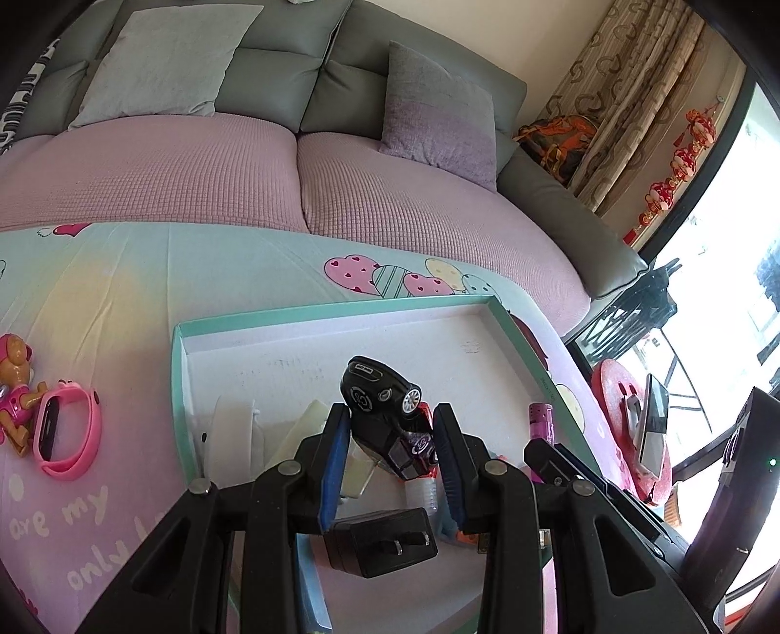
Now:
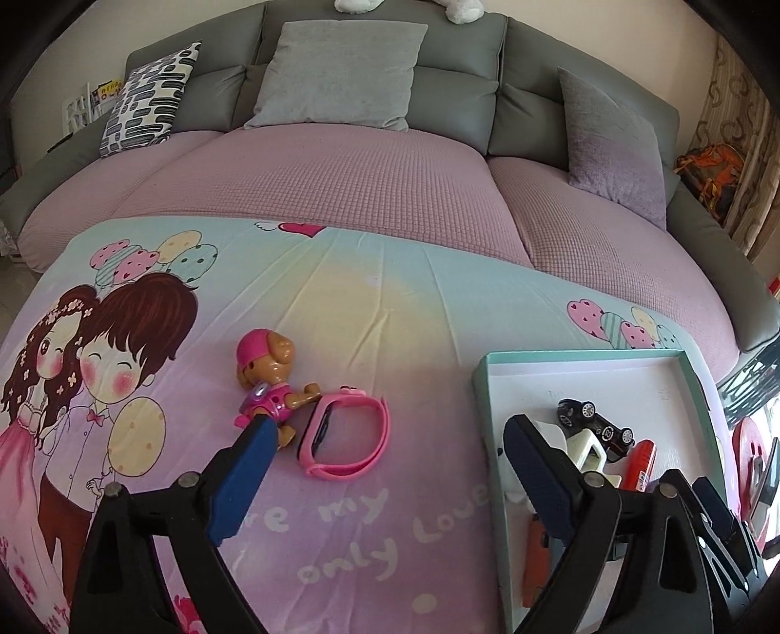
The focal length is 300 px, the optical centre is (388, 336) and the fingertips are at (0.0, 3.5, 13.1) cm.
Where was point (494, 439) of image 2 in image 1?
[188, 424]
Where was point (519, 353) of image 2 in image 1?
[227, 317]
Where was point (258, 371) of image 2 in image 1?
[2, 375]
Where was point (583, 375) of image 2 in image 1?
[335, 336]
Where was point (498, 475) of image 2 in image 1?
[198, 465]
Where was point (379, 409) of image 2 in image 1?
[88, 400]
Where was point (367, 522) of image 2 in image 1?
[98, 523]
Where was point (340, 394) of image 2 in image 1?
[58, 389]
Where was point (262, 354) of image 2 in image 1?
[2, 358]
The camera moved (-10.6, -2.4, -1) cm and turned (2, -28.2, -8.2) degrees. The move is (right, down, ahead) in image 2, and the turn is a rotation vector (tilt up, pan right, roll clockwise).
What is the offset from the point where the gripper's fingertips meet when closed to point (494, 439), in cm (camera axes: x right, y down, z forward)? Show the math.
In image 1: (188, 424)
Lens distortion: too large to triangulate
Depth by eye ≈ 16.1 cm
Right of the camera ≈ 6.2 cm
Down from the camera ≈ 6.0 cm
Offset = (right, down, depth) - fingertips = (6.2, 6.0, 16.1) - (0.0, 3.5, 13.1) = (6.2, 2.5, 3.0) cm
Between the fingers? no
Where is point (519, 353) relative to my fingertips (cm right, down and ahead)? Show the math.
In image 1: (227, 317)
Lens distortion: too large to triangulate
Depth by eye ≈ 19.8 cm
Right of the camera ≈ 9.3 cm
Down from the camera ≈ 1.2 cm
Offset = (right, down, depth) - fingertips = (9.3, 1.2, 19.8) - (0.0, 3.5, 13.1) = (9.3, -2.3, 6.7) cm
Between the fingers? no
